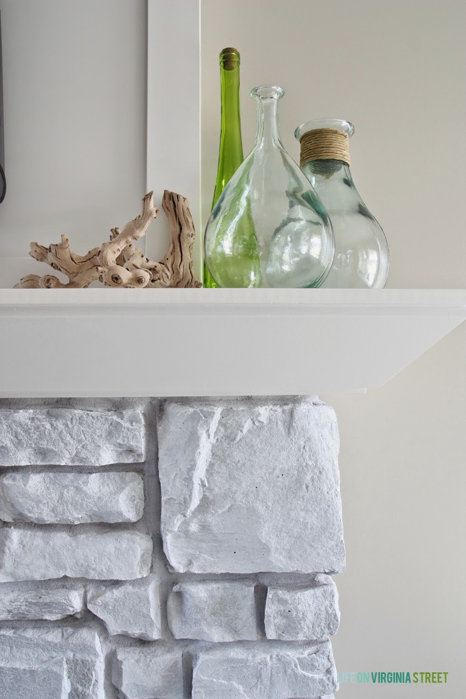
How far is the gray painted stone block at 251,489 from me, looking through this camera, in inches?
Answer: It's roughly 38.9 in from the lens.
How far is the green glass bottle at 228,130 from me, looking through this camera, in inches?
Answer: It's roughly 45.5 in from the lens.
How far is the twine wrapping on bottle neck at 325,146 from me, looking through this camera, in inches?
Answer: It's roughly 41.0 in from the lens.
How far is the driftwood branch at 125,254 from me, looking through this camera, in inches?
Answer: It's roughly 38.0 in from the lens.
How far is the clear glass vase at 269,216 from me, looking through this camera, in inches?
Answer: It's roughly 36.5 in from the lens.
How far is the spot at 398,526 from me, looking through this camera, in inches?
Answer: It's roughly 49.1 in from the lens.
